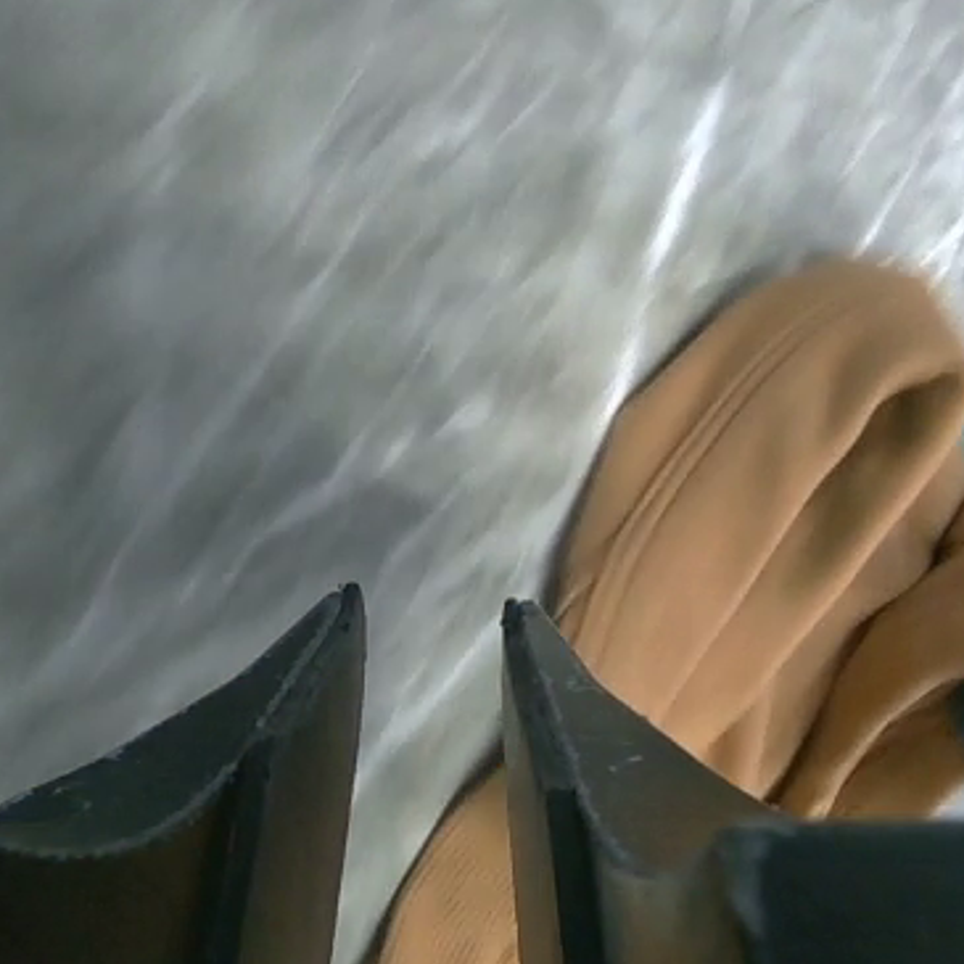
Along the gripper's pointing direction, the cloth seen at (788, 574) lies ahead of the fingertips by 2.7 cm.
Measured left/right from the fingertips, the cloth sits 6.3 cm to the right.
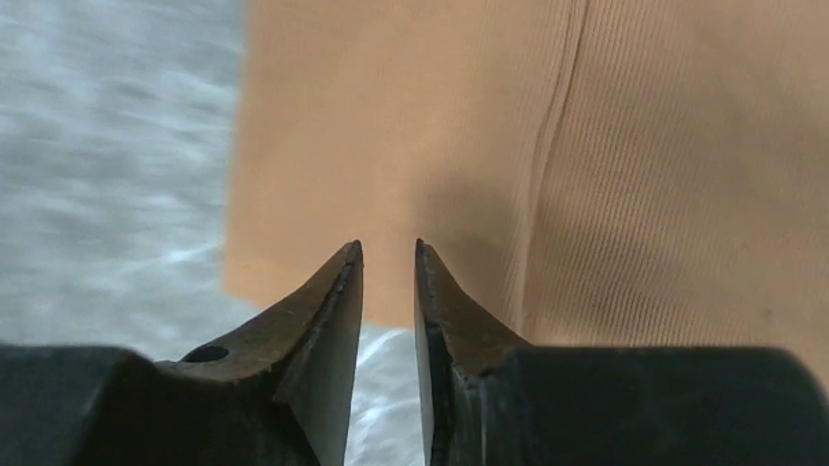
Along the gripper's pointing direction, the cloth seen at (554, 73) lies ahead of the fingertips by 5.0 cm.
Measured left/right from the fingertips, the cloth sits 5.0 cm to the right.
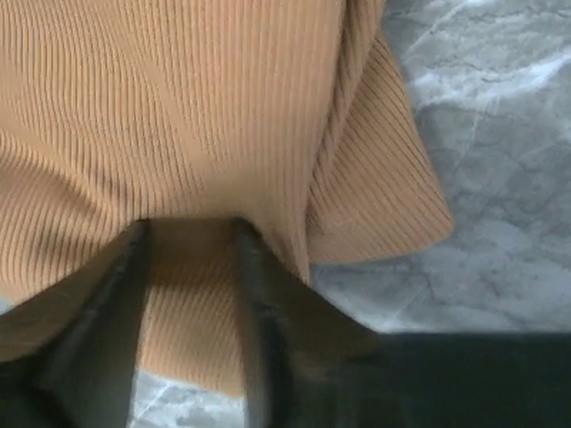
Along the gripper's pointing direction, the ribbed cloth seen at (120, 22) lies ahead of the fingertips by 2.7 cm.
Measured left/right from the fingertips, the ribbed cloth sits 1.6 cm to the left.
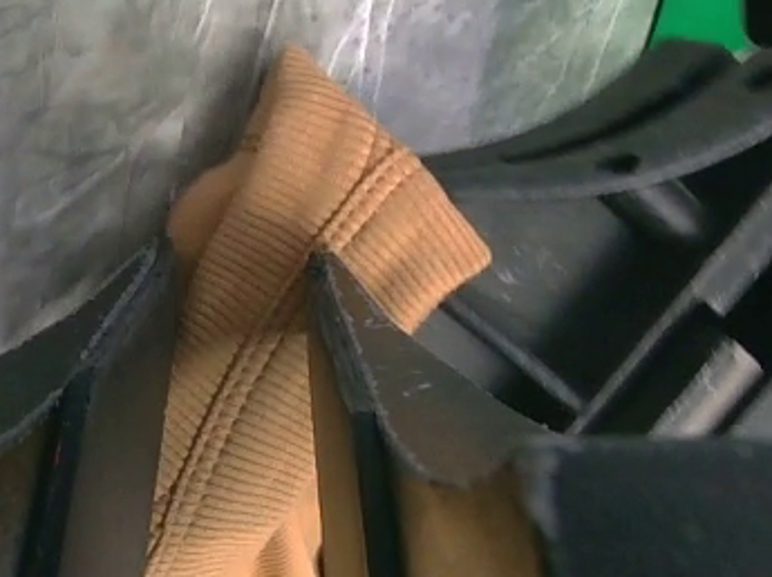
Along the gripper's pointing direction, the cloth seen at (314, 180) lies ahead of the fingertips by 1.2 cm.
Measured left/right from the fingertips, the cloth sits 1.3 cm to the right.
